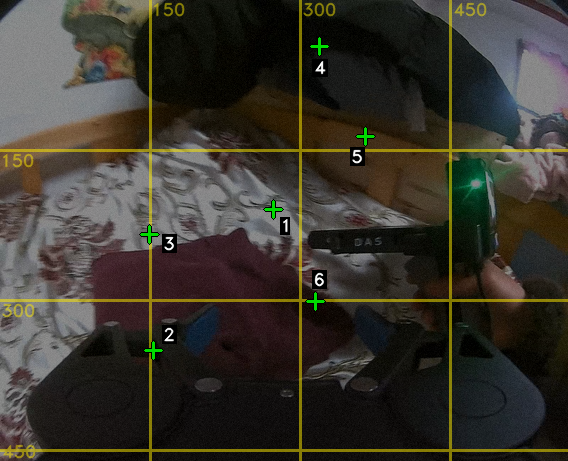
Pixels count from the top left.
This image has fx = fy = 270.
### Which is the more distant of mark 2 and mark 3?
mark 3

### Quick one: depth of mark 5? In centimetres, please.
45.0

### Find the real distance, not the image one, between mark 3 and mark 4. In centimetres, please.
41.1

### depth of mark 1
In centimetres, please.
43.8

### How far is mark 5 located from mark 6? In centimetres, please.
32.2

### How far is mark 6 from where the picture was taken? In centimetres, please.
31.4

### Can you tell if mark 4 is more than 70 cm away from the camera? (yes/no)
no

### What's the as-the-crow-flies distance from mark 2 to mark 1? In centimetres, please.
37.2

